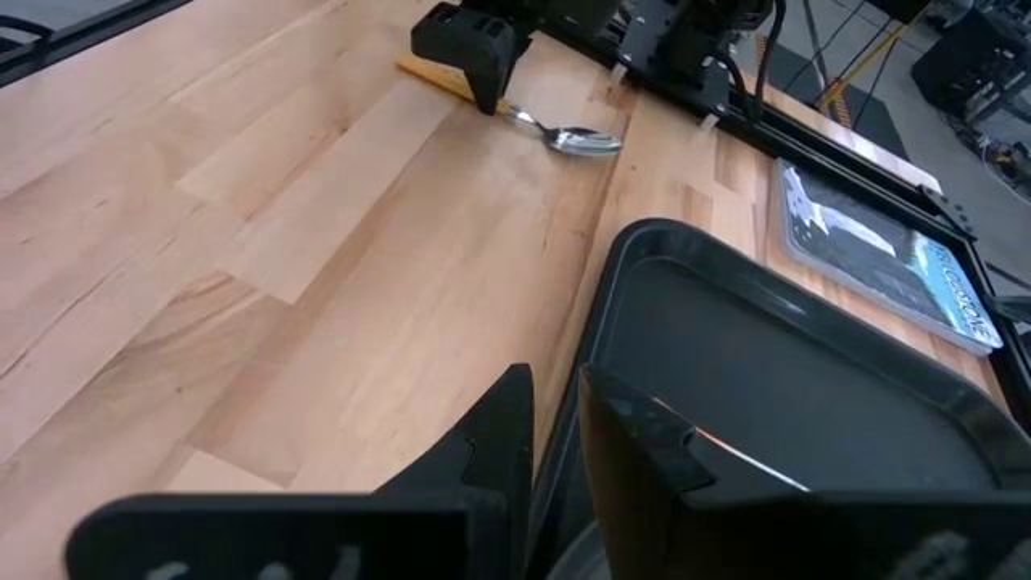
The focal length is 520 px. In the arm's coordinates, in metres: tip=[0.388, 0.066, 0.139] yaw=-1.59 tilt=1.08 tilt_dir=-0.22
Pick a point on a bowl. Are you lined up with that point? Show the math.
Bowl: at (572, 139)
Going straight down, the gripper lands at: (409, 550)
Offset right in the picture: about 0.093 m
Offset up in the picture: about 0.319 m
Picture right, in the arm's axes = (cos(yaw), sin(yaw)) = (cos(-1.59), sin(-1.59)) = (-0.019, -1.000)
Picture up, in the arm's axes = (-sin(yaw), cos(yaw)) = (1.000, -0.019)
Move = offset right * picture right + offset up * picture up = 0.093 * (-0.019, -1.000) + 0.319 * (1.000, -0.019) = (0.317, -0.099) m
Goal = tip + move = (0.388, 0.066) + (0.317, -0.099) = (0.705, -0.033) m
Distance to move = sqrt(0.317^2 + (-0.099)^2) = 0.332 m
Lined up (within 0.02 m)? 0.332 >= 0.02, so no
